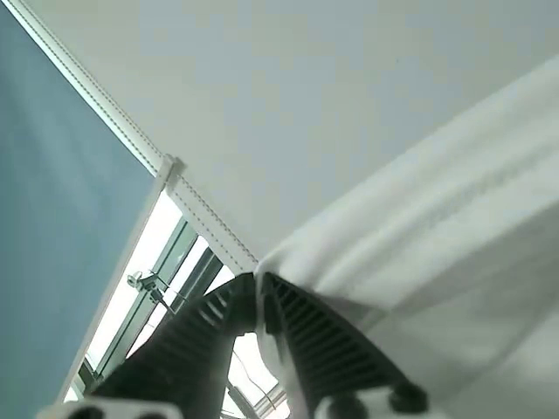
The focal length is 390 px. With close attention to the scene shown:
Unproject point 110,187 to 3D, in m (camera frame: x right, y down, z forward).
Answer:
(-0.236, -0.033, 0.556)

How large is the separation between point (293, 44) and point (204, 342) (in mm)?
240

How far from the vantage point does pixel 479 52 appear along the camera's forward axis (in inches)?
9.30

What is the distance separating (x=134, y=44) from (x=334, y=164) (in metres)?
0.206

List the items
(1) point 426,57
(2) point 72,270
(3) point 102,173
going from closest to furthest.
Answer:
(1) point 426,57 < (3) point 102,173 < (2) point 72,270

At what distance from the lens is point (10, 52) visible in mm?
576

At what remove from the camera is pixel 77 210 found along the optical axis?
589mm

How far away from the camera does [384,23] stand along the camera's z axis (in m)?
0.259

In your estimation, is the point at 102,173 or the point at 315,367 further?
the point at 102,173

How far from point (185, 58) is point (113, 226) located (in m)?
0.335

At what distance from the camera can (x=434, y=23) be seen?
0.248m

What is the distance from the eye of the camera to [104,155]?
54.9 centimetres

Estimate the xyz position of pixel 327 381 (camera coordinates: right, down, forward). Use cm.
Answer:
(1.0, 3.6, 8.4)

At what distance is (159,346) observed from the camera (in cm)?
9.2

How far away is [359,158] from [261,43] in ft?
0.382

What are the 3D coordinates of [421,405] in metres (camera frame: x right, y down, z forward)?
(0.026, 0.036, 0.073)

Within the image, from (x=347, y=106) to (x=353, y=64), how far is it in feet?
0.094

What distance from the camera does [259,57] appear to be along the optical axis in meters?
0.289

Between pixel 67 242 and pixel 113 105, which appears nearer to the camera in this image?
pixel 113 105

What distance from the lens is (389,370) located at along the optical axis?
8.5 centimetres

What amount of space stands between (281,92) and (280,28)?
0.048 meters

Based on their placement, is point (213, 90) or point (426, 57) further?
point (213, 90)

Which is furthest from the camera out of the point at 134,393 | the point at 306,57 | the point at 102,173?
the point at 102,173
